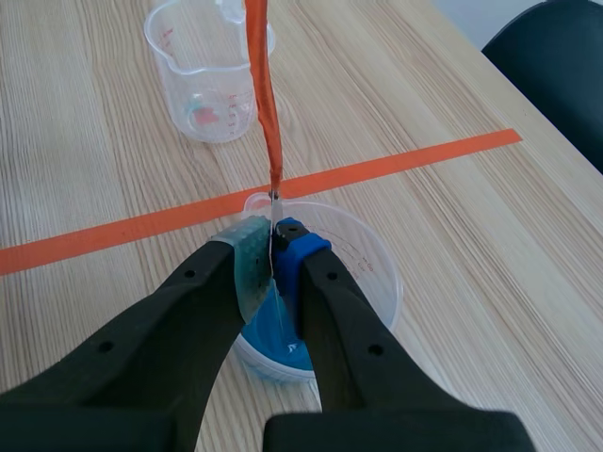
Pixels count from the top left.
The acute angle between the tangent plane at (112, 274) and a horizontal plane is 0°.
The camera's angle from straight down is 32°.
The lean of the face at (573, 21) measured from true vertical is 28°.
